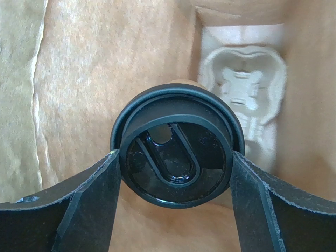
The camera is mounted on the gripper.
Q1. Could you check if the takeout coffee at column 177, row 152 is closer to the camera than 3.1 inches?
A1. no

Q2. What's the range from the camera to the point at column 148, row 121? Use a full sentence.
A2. The scene depth at the point at column 148, row 121 is 4.9 inches.

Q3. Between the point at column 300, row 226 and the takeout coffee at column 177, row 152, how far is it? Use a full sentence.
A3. The takeout coffee at column 177, row 152 and the point at column 300, row 226 sit about 3.4 inches from each other.

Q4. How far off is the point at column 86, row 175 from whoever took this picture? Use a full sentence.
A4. The point at column 86, row 175 sits 4.0 inches from the camera.

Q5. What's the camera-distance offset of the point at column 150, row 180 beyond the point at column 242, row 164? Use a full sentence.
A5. Relative to the camera, the point at column 150, row 180 is deeper than the point at column 242, row 164 by 1.1 inches.

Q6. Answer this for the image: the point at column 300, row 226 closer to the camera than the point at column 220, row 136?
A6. yes

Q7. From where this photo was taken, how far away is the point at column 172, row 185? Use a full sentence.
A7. The camera sees the point at column 172, row 185 at a depth of 5.6 inches.

